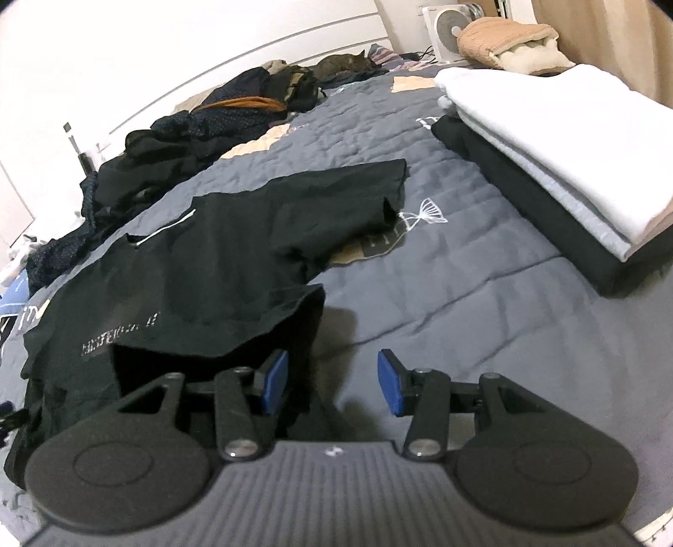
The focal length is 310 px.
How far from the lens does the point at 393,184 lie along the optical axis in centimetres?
35.3

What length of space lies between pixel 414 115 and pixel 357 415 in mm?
556

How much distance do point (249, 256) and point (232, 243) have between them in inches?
1.84

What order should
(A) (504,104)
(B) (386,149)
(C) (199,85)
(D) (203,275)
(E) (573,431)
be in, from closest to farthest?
(E) (573,431) → (A) (504,104) → (D) (203,275) → (B) (386,149) → (C) (199,85)

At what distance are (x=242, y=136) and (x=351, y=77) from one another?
1.733 ft

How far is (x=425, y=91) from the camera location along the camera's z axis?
0.69m

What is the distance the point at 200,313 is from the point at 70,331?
30.4 cm

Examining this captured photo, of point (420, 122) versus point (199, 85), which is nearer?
point (420, 122)

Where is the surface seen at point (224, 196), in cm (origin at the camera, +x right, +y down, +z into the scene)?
(-17.7, -14.0, 47.9)

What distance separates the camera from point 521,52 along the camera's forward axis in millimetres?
827

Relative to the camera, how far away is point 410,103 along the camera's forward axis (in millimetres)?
620

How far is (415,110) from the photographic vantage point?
0.56 metres

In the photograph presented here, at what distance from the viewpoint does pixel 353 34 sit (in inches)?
50.70

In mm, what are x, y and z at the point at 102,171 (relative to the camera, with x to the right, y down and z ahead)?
(-678, -324, 694)

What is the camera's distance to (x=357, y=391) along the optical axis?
0.20 metres

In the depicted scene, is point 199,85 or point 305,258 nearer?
point 305,258

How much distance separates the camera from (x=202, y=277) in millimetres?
338

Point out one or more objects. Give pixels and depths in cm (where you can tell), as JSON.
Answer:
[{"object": "beige garment", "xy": [504, 38]}, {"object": "small fan", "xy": [450, 25], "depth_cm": 110.0}]
